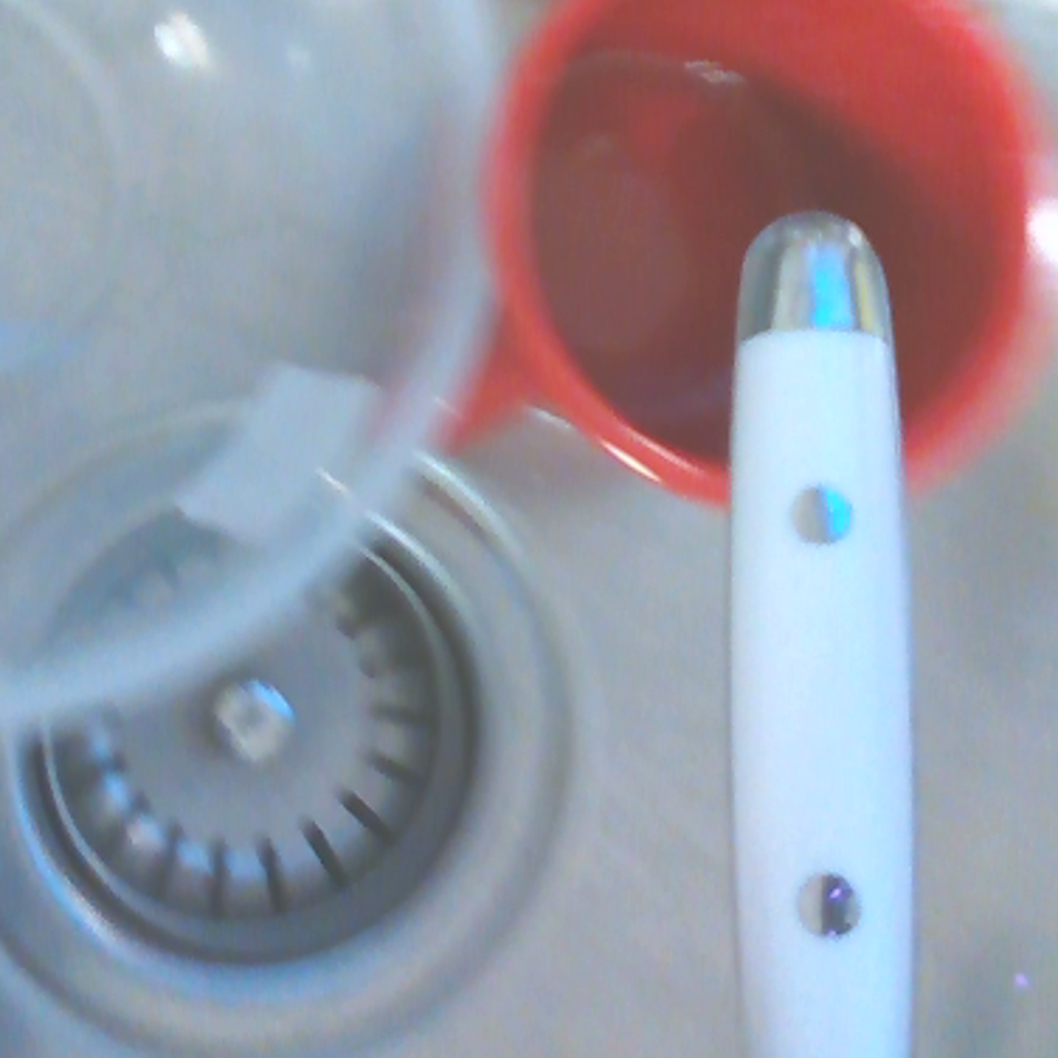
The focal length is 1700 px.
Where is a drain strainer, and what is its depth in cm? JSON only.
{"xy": [243, 735], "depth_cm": 31.9}
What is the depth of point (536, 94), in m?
0.24
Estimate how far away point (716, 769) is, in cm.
31.7
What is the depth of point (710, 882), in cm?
31.4
